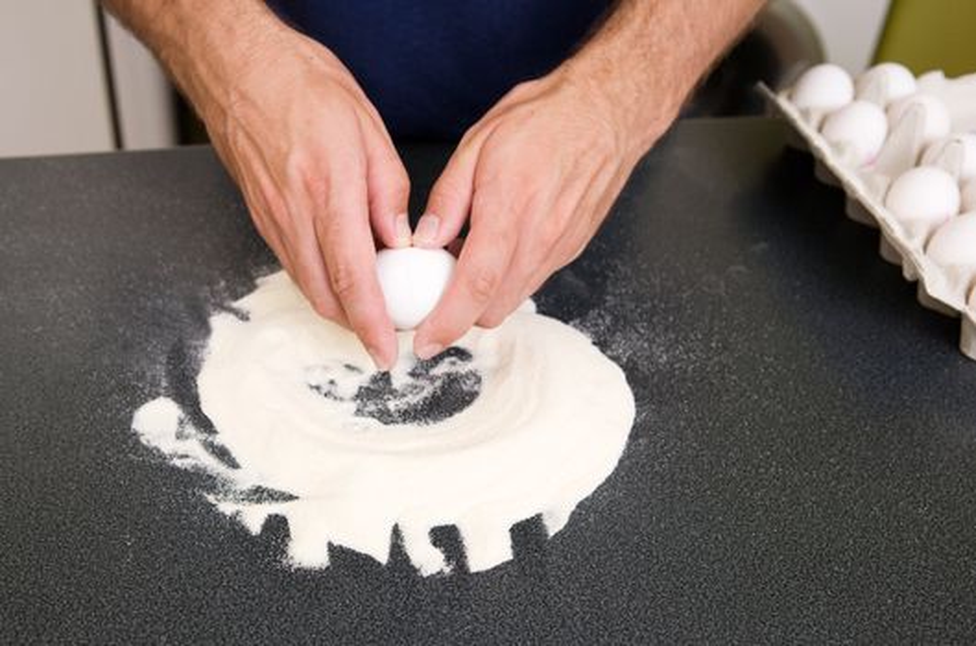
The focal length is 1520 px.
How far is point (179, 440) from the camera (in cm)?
83.6
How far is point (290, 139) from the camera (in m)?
0.857
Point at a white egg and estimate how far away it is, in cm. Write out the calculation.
Pixel: (412, 283)
Edges: (395, 325), (427, 250)
Span in the image = sqrt((427 - 395)^2 + (325 - 250)^2) = 82 px
Real span: about 4.6 cm
Depth = focal length * real span / span in the image = 1520 * 4.6 / 82 = 85.3 cm
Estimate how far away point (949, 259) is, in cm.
93.4
